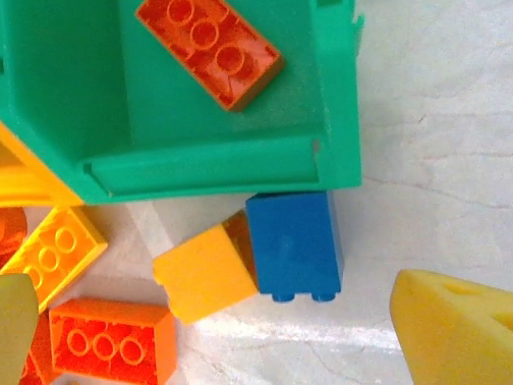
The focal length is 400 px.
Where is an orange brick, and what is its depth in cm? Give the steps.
Pixel: (114, 339)
Endpoints: (50, 335), (177, 348)
Apparent size = sqrt((177 - 50)^2 + (348 - 335)^2) = 128 px
Physical size: about 6.7 cm
Depth = focal length * physical size / apparent size = 400 * 6.7 / 128 = 20.9 cm
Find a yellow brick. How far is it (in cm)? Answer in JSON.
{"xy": [206, 273], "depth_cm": 16.7}
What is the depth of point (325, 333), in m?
0.181
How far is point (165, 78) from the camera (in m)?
0.201
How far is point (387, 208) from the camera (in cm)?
17.0
